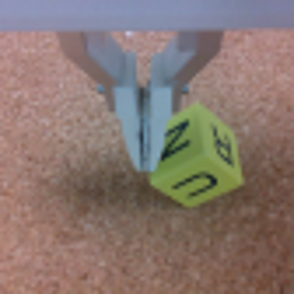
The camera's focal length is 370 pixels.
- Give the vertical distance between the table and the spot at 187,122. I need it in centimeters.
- 4.1 cm.
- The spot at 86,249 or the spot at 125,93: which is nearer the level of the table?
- The spot at 86,249.
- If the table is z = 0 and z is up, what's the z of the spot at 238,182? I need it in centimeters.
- 1.9 cm.
